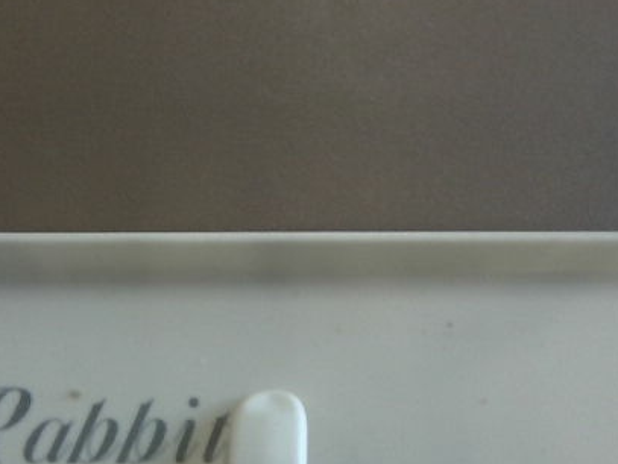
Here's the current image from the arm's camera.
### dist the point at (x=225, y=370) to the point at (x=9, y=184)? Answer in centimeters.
Approx. 8 centimeters

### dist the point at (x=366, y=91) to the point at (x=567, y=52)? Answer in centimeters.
Approx. 6 centimeters

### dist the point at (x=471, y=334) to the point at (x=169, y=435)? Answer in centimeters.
Approx. 8 centimeters

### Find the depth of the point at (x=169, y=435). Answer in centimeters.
Approx. 16 centimeters

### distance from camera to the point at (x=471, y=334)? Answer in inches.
Approx. 7 inches

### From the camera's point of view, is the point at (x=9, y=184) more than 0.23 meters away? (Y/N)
N

